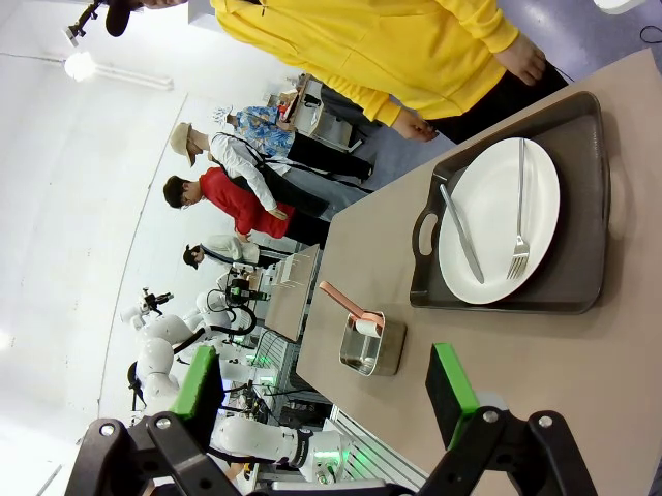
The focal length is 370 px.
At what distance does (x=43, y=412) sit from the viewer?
337.2 cm

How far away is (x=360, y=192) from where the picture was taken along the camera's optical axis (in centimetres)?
238.8

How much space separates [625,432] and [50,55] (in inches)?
223.85

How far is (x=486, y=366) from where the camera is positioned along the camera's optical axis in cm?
48.0

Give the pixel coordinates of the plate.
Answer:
(499, 221)

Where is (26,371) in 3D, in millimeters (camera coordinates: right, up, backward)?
(-3755, -1435, -3331)

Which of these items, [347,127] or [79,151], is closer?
[79,151]

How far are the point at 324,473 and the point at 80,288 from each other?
4038 mm

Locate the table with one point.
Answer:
(497, 393)

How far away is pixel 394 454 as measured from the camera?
0.831 meters

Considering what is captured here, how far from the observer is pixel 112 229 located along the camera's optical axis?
394.6 centimetres

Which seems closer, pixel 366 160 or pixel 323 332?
pixel 323 332

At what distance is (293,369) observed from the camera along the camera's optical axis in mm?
2175

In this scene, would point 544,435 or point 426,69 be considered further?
point 426,69

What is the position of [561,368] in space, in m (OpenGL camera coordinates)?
(0.261, -0.131, -0.362)

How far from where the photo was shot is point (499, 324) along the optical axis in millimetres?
483

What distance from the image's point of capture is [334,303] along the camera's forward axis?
1122mm

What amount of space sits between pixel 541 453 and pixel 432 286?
0.596m

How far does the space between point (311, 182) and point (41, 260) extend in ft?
11.878
